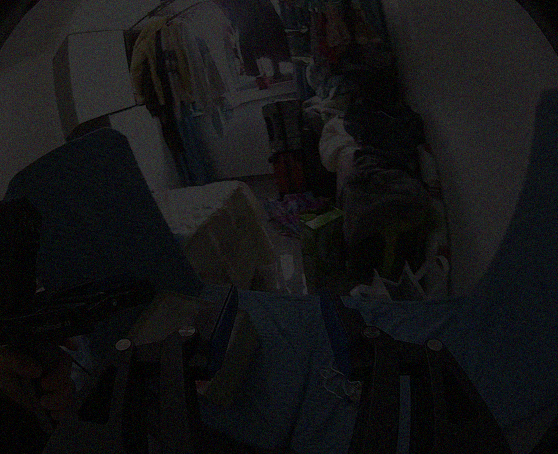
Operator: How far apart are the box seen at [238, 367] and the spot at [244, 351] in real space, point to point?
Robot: Approximately 3.2 cm
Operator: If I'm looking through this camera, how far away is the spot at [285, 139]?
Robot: Approximately 156.1 cm
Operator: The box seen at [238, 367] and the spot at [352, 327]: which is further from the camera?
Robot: The box seen at [238, 367]
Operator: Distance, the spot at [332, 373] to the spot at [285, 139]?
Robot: Approximately 153.4 cm
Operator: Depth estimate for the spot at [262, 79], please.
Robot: Approximately 168.1 cm
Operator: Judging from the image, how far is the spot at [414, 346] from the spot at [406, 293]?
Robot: Approximately 71.6 cm
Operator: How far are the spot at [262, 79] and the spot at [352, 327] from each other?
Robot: Approximately 211.6 cm
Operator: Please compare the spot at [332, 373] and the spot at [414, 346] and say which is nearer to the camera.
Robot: The spot at [414, 346]
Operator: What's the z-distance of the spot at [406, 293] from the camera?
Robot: Approximately 64.4 cm
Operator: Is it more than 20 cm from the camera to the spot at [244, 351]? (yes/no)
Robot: Yes
